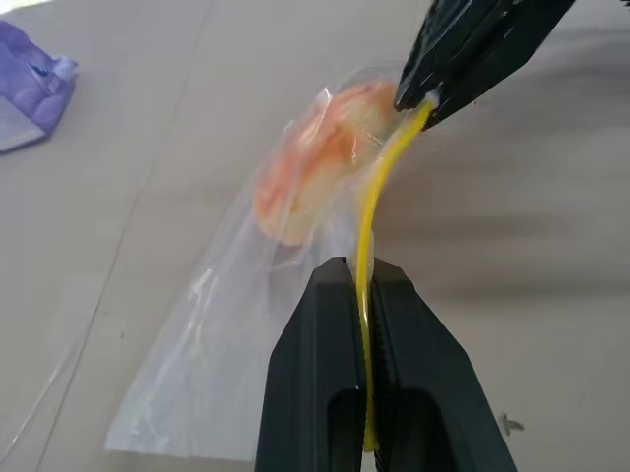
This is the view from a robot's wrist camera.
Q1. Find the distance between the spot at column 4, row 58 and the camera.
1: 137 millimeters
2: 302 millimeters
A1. 2: 302 millimeters

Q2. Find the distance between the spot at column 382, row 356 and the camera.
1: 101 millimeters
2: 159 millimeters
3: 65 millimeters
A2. 3: 65 millimeters

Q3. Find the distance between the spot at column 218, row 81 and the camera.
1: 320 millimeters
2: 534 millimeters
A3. 1: 320 millimeters

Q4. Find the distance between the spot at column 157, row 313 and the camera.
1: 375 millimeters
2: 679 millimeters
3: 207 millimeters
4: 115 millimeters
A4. 3: 207 millimeters

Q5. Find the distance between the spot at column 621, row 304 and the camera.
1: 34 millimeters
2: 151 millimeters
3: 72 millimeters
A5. 2: 151 millimeters

